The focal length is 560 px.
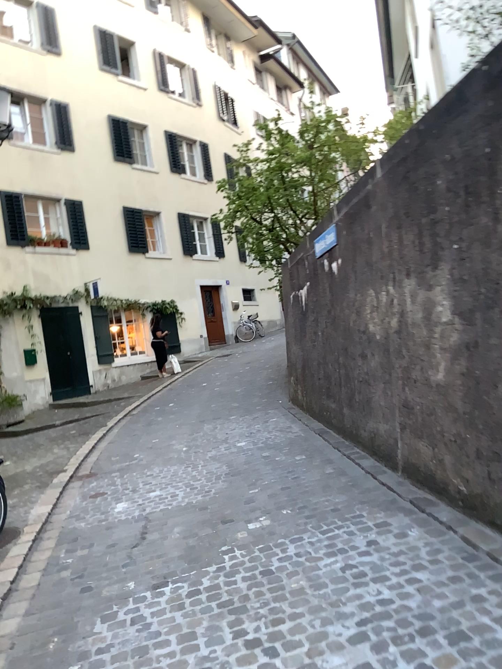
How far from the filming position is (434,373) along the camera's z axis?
143 inches

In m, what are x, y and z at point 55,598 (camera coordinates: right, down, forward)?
(-1.09, 1.52, 3.12)

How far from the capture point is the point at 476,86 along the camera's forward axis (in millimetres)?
3012

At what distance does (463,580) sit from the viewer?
105 inches

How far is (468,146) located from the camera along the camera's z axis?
3.09 meters

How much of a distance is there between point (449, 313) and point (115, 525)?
283 cm

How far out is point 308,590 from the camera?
2766 mm

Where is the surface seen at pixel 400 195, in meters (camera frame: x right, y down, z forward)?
(1.09, -0.96, 4.05)

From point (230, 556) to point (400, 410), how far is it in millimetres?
1695

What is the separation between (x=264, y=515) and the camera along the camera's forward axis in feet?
12.8

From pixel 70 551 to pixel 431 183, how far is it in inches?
135

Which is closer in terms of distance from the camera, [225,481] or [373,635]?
[373,635]

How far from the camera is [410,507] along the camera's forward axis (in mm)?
3607

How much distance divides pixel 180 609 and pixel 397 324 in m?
2.47

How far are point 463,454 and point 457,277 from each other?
1.06m

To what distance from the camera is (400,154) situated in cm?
405

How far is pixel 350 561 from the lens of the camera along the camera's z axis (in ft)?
9.82

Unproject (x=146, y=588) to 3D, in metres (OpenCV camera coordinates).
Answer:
(-0.57, 1.44, 3.07)

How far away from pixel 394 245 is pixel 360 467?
1.83 metres
